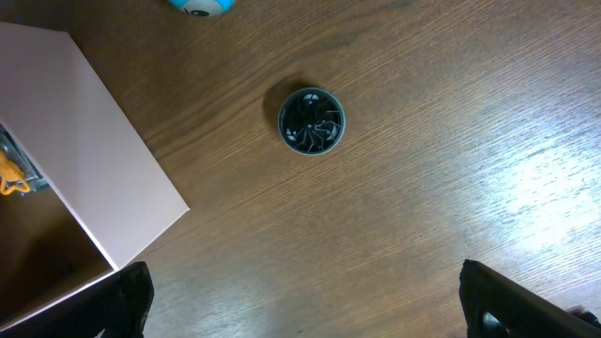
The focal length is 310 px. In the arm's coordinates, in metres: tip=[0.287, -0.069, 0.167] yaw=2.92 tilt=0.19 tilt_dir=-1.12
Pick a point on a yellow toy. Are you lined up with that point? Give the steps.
Yellow toy: at (15, 175)
Going straight down, the gripper lands at: (323, 152)
Gap right in the picture: about -0.221 m
Gap up in the picture: about -0.007 m
Picture right, in the arm's axes = (cos(yaw), sin(yaw)) = (cos(2.92), sin(2.92)) = (-0.976, 0.220)
Picture up, in the arm's axes = (-sin(yaw), cos(yaw)) = (-0.220, -0.976)
Move = gap right * picture right + gap up * picture up = -0.221 * (-0.976, 0.220) + (-0.007) * (-0.220, -0.976) = (0.217, -0.042) m
Goal = tip + move = (0.287, -0.069) + (0.217, -0.042) = (0.504, -0.111) m
Distance to move = sqrt(0.217^2 + (-0.042)^2) = 0.221 m
Lined up (within 0.02 m)? 0.221 >= 0.02, so no
